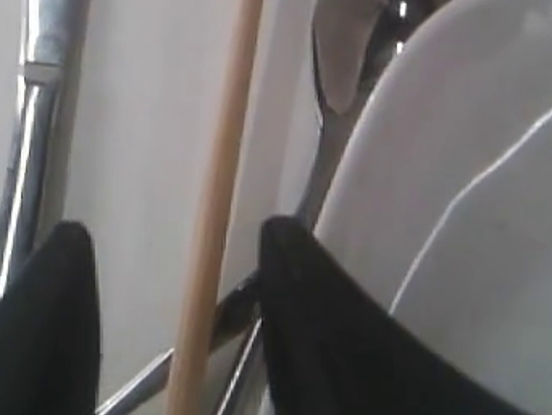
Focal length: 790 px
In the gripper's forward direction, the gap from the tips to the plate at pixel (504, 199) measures 4.9 cm.
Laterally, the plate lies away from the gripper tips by 7.3 cm right.
